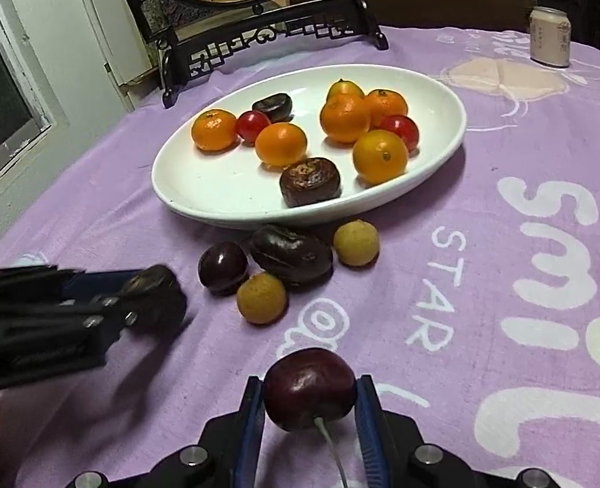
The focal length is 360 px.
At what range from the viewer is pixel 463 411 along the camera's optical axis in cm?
12.4

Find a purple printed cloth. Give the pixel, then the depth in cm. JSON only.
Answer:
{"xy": [552, 264], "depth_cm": 16.1}

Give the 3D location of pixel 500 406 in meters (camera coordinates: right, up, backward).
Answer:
(0.082, -0.064, -0.120)

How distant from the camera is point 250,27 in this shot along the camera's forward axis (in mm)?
552

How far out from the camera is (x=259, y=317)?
0.575 ft

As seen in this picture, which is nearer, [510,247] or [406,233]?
[510,247]

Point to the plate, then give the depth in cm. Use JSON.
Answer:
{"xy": [212, 188], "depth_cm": 28.2}

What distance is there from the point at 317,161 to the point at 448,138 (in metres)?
0.091

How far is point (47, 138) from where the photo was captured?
1.098 metres

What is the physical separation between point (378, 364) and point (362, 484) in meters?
0.054

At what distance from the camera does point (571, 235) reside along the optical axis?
0.559ft

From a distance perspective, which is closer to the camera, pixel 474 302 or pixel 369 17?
pixel 474 302

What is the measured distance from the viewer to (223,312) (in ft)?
0.638

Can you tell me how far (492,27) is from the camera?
90.2 centimetres

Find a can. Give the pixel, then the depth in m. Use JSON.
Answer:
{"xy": [550, 37], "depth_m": 0.358}

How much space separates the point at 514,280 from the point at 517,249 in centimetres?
2.4

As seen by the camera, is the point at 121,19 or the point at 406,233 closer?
the point at 406,233

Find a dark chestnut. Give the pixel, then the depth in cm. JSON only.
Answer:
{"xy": [291, 255], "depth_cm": 18.0}

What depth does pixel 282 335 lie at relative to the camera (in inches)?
6.87

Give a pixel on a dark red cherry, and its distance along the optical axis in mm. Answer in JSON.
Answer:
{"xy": [311, 389], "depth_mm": 102}

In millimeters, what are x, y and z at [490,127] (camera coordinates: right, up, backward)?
(164, 108, -275)

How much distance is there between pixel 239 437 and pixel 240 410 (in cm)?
1.2
